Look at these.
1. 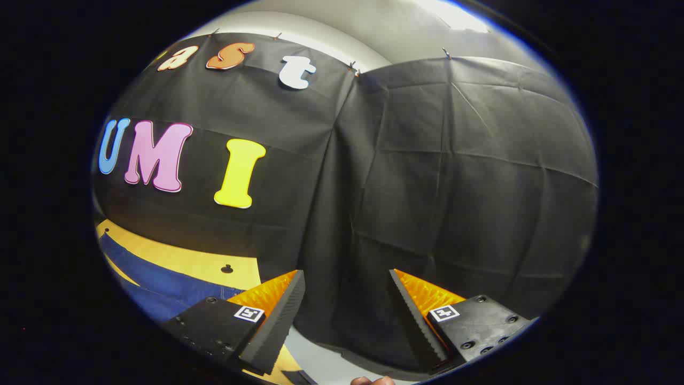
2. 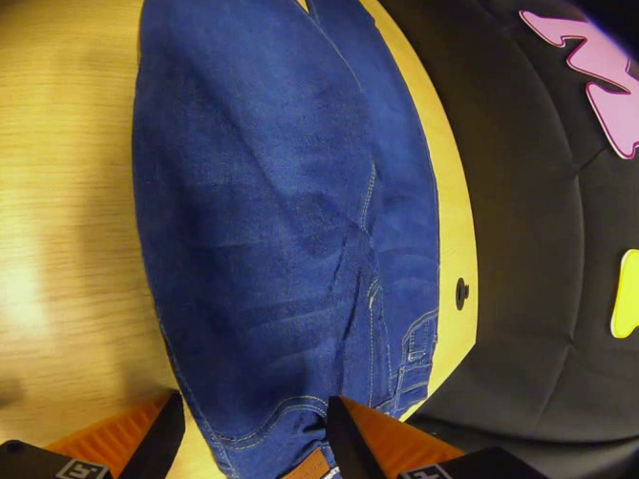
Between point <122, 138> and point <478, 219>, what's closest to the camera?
point <122, 138>
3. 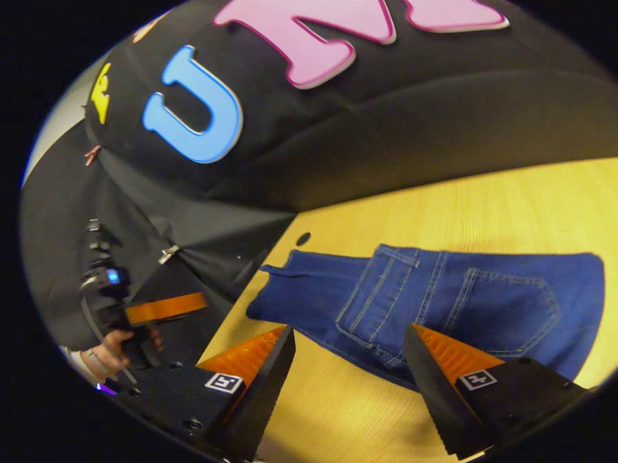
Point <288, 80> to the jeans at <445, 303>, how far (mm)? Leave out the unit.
435
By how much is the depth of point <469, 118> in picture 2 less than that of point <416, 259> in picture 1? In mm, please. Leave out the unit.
117
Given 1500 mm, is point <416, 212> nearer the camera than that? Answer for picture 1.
Yes.
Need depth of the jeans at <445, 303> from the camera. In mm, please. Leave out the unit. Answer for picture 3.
213
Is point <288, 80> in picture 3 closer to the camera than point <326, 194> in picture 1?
Yes.
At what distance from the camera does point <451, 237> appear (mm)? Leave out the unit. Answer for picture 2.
443
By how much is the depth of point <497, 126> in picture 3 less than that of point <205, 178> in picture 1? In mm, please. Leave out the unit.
327
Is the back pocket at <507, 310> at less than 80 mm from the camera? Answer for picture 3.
No.
